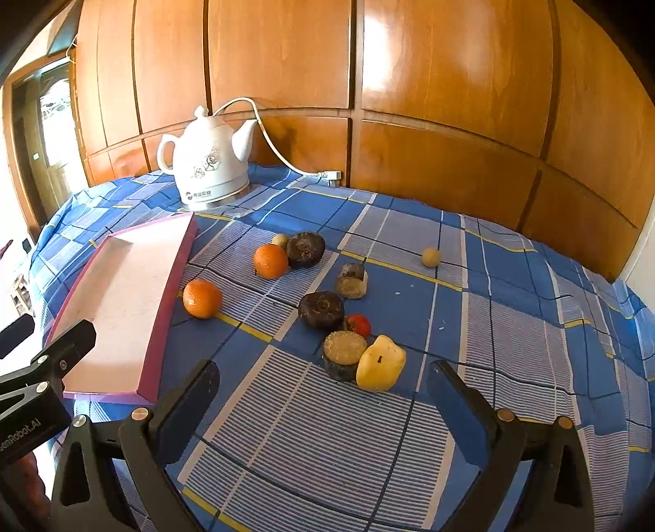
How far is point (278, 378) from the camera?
0.635 ft

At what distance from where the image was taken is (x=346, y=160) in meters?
0.471

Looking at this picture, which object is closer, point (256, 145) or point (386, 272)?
point (386, 272)

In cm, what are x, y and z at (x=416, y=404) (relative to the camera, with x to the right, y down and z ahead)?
(7.6, 9.6, 17.8)

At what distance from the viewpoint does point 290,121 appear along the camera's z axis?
451 mm

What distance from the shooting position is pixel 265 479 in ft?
0.432

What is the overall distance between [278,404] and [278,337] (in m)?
0.065

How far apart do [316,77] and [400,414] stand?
54.7cm

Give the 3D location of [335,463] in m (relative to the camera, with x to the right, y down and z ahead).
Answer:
(0.009, 0.124, 0.143)

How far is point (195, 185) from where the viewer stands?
38.3cm

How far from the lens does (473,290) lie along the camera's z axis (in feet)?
0.897

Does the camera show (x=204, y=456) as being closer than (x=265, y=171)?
Yes

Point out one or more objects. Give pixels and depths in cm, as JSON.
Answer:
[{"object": "orange", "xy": [202, 298], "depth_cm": 21.5}, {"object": "yellow fruit", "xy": [380, 362], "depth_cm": 16.2}, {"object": "small red fruit", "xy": [358, 325], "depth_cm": 21.2}, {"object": "dark round fruit", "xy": [320, 310], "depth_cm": 22.1}, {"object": "white kettle", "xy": [209, 164], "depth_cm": 36.5}]

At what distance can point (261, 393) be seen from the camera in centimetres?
18.2

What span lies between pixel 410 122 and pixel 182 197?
45.5cm

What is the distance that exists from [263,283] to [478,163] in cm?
43.0

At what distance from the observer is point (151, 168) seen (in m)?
0.693

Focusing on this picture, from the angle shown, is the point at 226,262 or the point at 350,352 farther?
the point at 226,262
